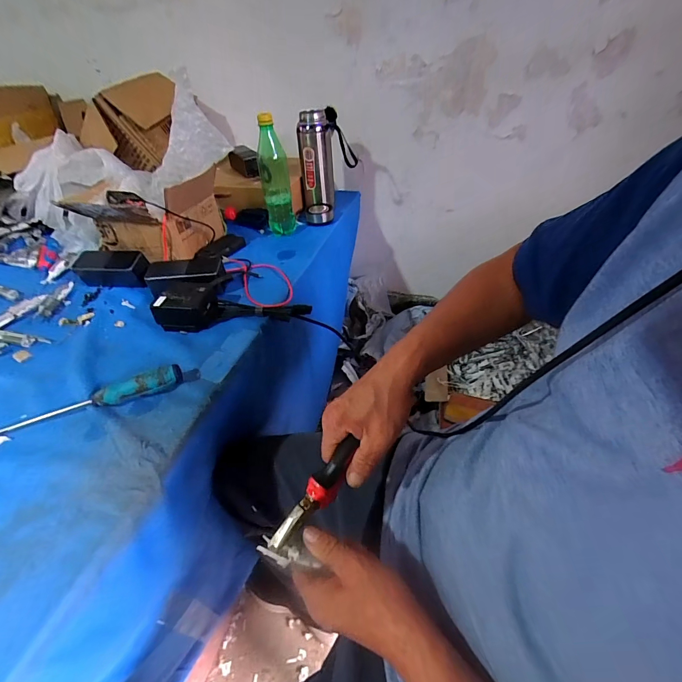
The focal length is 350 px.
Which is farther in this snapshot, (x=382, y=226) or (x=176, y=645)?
(x=382, y=226)

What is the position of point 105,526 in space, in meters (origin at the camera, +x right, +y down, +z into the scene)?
(-0.229, 0.181, 0.344)

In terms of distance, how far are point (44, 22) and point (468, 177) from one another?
121.0 centimetres

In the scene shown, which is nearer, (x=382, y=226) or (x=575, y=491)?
(x=575, y=491)

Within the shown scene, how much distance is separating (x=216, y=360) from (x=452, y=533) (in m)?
0.374

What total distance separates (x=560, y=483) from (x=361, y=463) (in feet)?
0.515

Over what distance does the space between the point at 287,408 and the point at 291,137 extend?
2.454 feet

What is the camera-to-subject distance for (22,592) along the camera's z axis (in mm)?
307

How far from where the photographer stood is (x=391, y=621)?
25.9cm

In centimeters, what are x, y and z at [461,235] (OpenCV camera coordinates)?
(34.8, -30.3, 101.9)

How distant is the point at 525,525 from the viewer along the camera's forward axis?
0.827 ft

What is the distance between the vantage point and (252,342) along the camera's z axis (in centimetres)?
55.1

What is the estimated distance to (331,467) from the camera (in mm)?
333

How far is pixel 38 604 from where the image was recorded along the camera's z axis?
300 mm

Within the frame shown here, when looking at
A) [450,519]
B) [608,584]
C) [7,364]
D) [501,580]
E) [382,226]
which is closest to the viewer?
[608,584]

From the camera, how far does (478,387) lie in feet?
3.119

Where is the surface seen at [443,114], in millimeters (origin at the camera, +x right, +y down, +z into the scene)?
(248, -547, 853)

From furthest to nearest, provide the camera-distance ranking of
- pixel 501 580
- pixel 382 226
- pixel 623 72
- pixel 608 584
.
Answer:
pixel 382 226, pixel 623 72, pixel 501 580, pixel 608 584

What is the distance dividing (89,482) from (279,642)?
65.4cm

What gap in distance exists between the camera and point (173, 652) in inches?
21.58

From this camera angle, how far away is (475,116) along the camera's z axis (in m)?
0.838

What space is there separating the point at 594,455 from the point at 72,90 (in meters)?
1.636
